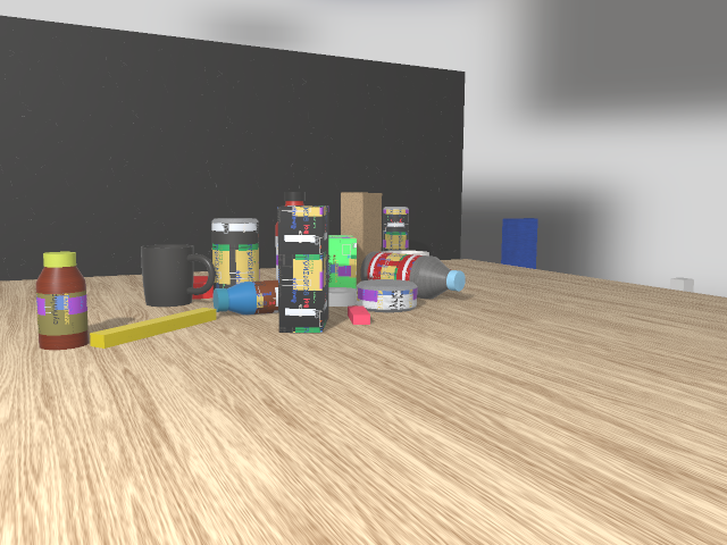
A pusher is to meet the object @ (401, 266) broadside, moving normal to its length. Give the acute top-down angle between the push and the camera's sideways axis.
48°
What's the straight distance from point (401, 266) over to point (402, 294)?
118 millimetres
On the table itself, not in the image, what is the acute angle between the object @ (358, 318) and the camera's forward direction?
8°
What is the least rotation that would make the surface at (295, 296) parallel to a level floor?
90°
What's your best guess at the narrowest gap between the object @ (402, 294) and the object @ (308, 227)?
68 millimetres
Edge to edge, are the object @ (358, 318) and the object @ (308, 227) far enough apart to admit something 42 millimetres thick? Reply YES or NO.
NO
